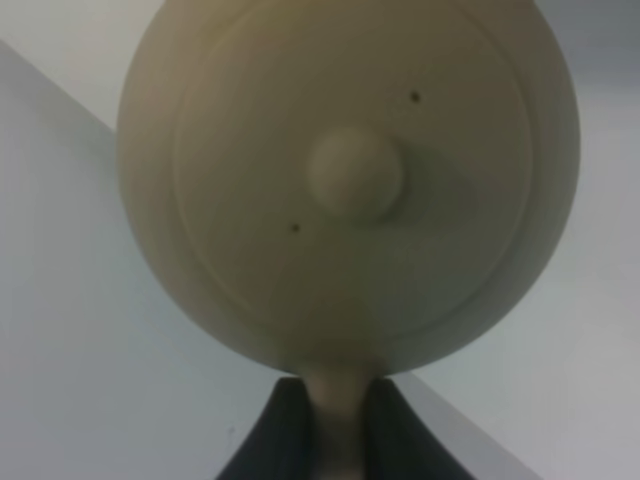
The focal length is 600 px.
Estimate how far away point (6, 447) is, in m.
0.348
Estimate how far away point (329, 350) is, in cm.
10.8
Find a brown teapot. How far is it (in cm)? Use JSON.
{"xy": [350, 180], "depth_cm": 9.6}
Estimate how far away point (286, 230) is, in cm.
10.0
